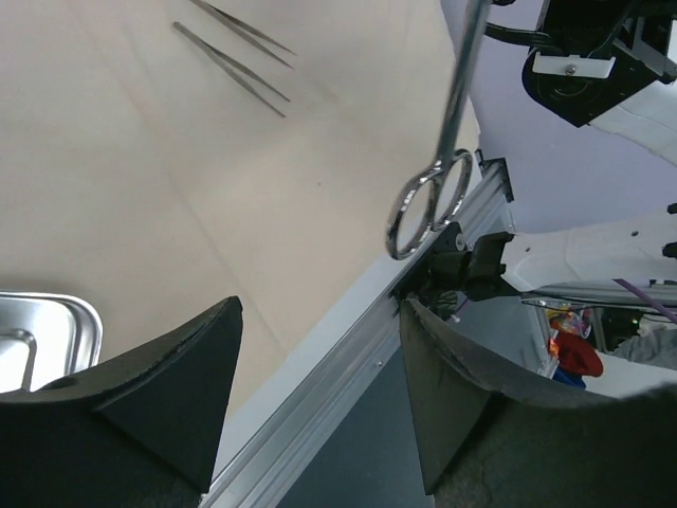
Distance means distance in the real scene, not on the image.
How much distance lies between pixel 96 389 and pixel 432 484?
7.8 cm

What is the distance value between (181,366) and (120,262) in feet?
0.98

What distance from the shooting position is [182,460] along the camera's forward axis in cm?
9.2

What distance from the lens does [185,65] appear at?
386mm

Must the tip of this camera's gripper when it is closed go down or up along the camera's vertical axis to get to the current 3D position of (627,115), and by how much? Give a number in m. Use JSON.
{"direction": "up", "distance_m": 0.105}

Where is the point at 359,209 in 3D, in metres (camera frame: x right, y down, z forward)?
(0.030, -0.066, 0.549)

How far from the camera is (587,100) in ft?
0.81

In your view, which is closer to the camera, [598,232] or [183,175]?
[183,175]

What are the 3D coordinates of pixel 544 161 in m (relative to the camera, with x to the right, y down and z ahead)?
(0.392, -0.184, 0.779)

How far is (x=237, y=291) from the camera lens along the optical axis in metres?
0.43

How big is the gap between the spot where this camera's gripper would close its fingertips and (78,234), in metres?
0.27

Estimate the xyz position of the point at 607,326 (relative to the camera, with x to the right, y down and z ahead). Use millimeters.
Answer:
(925, 231, 1403)

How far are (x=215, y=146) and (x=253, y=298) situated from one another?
159mm

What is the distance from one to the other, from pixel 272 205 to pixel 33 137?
0.22 m

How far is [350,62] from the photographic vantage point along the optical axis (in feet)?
1.75

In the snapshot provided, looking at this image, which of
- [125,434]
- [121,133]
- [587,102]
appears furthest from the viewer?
[121,133]

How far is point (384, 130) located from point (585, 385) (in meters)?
1.13

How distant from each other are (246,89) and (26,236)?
24.6 cm

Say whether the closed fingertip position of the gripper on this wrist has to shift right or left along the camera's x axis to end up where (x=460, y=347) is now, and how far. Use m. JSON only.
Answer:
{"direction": "right", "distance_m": 0.034}

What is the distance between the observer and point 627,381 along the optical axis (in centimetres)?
154.7

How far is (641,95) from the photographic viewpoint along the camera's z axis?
0.24 metres

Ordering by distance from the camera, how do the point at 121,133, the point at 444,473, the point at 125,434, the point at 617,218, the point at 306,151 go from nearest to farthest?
1. the point at 125,434
2. the point at 444,473
3. the point at 121,133
4. the point at 306,151
5. the point at 617,218

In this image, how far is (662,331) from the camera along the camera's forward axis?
54.85 inches

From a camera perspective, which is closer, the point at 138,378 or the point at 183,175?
the point at 138,378

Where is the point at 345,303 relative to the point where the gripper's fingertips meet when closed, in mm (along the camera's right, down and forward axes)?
(17, 40, 387)

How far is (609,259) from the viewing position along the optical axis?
42.1cm
